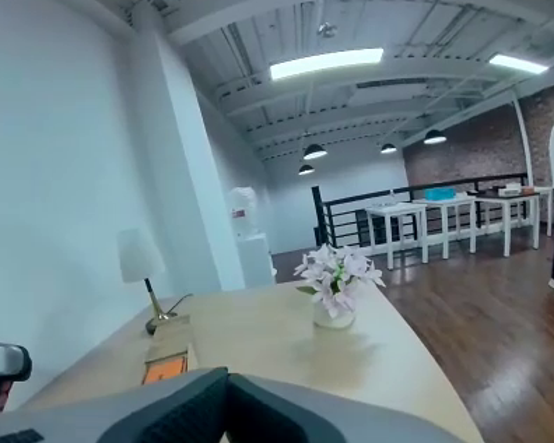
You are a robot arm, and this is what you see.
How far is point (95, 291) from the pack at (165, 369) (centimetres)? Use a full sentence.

The distance separating point (95, 291) and the pack at (165, 369) is roughly 57.0 cm.

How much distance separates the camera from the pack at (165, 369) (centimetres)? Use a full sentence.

In this image, the depth of the pack at (165, 369) is roughly 29.6 cm.

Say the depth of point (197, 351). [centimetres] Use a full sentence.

In camera coordinates, point (197, 351) has a depth of 46.3 cm.

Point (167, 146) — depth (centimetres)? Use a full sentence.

The z-distance from the camera to point (167, 146) is 117.0 cm.

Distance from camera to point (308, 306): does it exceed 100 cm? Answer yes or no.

No.

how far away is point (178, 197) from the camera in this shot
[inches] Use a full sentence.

Point (178, 197) lies at roughly 47.1 in from the camera.

